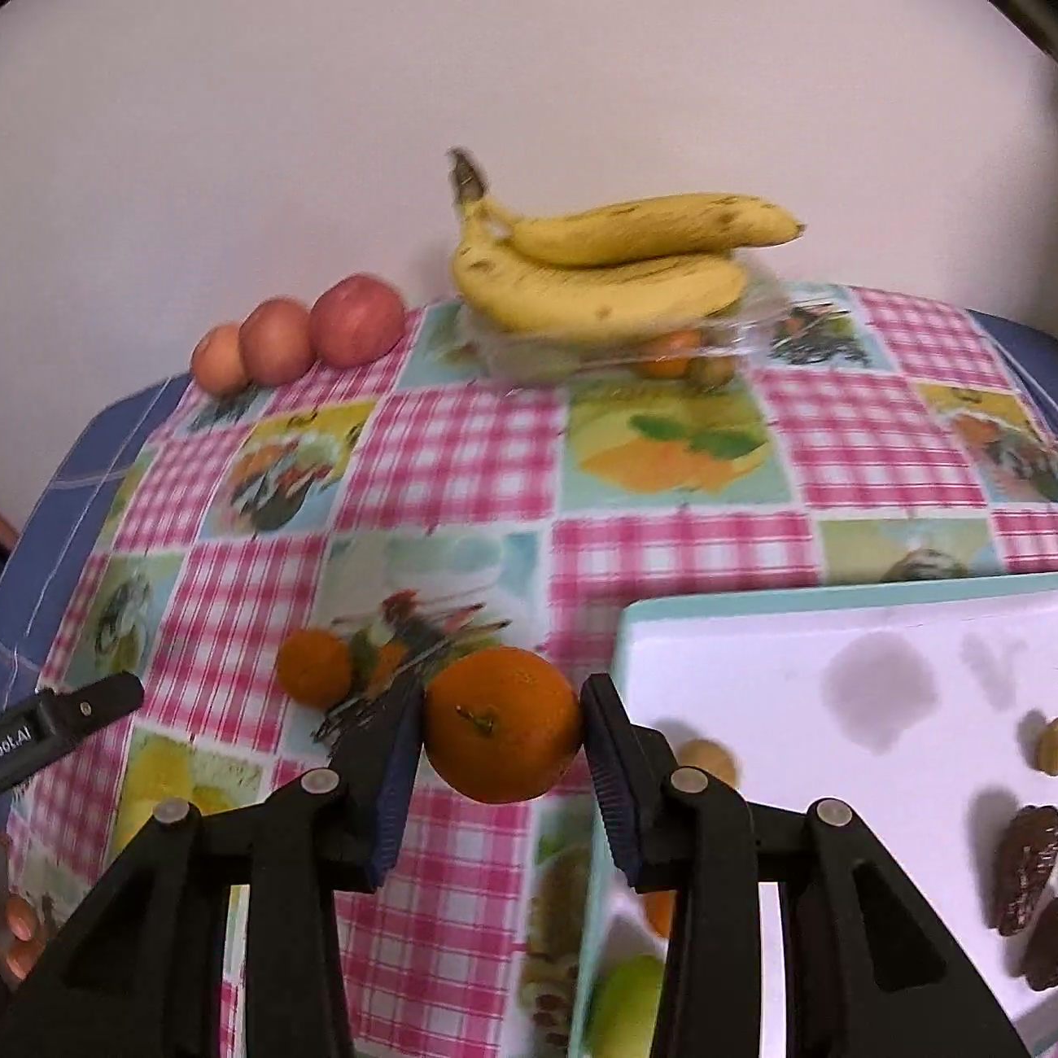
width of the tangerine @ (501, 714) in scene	0.034 m
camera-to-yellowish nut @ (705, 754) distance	0.145 m
